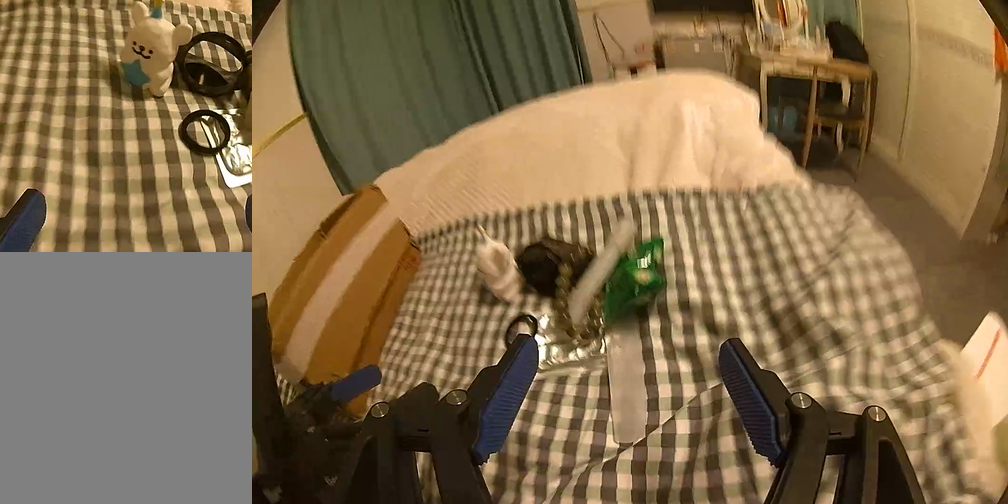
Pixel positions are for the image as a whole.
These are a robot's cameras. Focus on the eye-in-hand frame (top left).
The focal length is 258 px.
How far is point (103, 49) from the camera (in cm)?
24.3
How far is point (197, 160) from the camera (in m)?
0.187
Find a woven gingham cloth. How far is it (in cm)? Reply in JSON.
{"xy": [87, 136], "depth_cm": 18.6}
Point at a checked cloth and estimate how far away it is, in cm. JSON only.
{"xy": [91, 169], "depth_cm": 17.2}
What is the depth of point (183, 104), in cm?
22.1
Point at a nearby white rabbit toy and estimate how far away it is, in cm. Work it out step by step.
Pixel: (152, 58)
Edge pixels: (133, 85), (164, 16)
Size in pixels = √((164 − 133)² + (85 − 16)²) = 76 px
Real size ≈ 6.3 cm
Distance = focal length × real size / size in pixels = 258 × 6.3 / 76 = 21.4 cm
